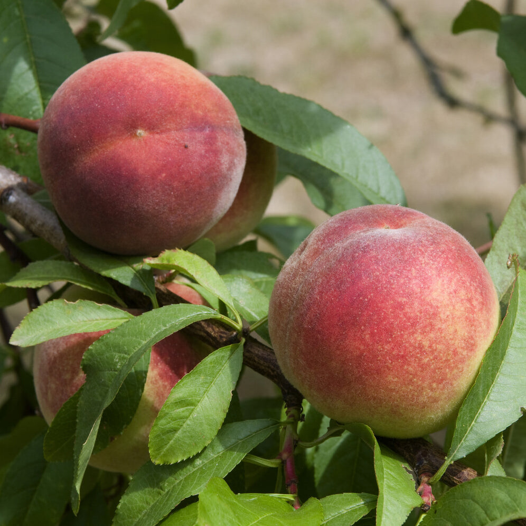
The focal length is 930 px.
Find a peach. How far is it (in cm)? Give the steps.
Position in the image: (384, 320)
Endpoints: (344, 212), (425, 434)
Apparent size = √((425 - 344)² + (434 - 212)²) = 236 px
True size ≈ 7.3 cm
Distance = focal length × true size / apparent size = 930 × 7.3 / 236 = 28.8 cm
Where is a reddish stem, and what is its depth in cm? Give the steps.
Position in the image: (290, 454)
Endpoints: (290, 408), (294, 508)
Apparent size = √((294 - 290)² + (508 - 408)²) = 100 px
True size ≈ 3.4 cm
Distance = focal length × true size / apparent size = 930 × 3.4 / 100 = 31.6 cm
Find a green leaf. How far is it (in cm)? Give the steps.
Position in the image: (117, 368)
Endpoints: (71, 500), (168, 305)
Apparent size = √((168 - 71)² + (500 - 305)²) = 218 px
True size ≈ 7.1 cm
Distance = focal length × true size / apparent size = 930 × 7.1 / 218 = 30.3 cm
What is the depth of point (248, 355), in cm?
33.2
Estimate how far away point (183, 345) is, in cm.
34.4
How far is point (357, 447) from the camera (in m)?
0.358
